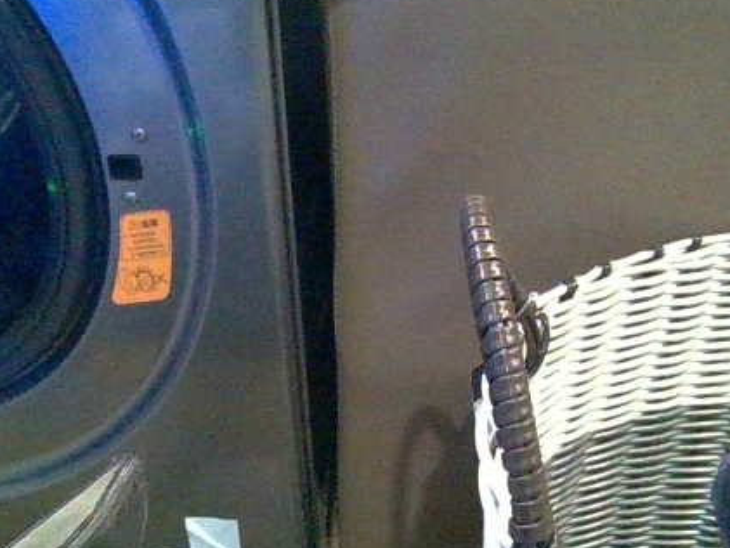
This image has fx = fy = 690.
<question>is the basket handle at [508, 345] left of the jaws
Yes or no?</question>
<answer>no</answer>
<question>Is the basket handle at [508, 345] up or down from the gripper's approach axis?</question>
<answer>down</answer>
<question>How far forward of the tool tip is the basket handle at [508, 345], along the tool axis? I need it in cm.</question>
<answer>9.3</answer>
